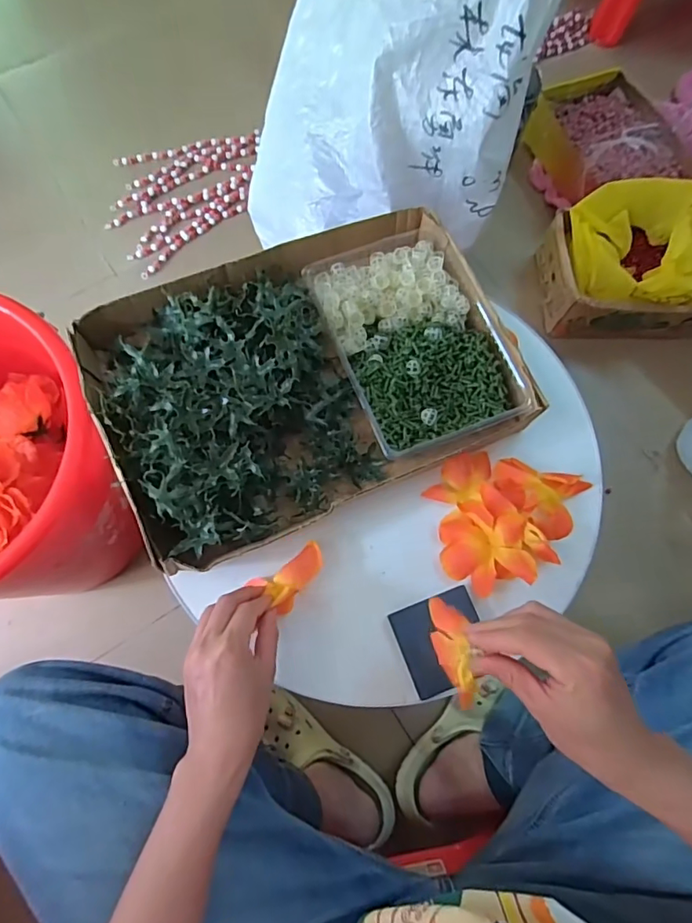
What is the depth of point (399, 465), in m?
0.490
